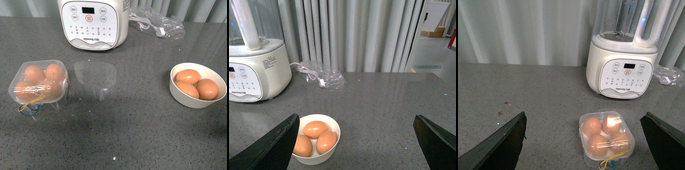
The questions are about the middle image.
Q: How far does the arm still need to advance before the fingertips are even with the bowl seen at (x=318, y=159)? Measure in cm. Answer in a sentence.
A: Only counting the approach direction, the bowl seen at (x=318, y=159) is forward of the fingertip plane by 8.8cm.
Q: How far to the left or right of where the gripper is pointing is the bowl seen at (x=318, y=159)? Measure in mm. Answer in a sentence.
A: The left/right displacement of the bowl seen at (x=318, y=159) relative to the tool tip is 56mm to the left.
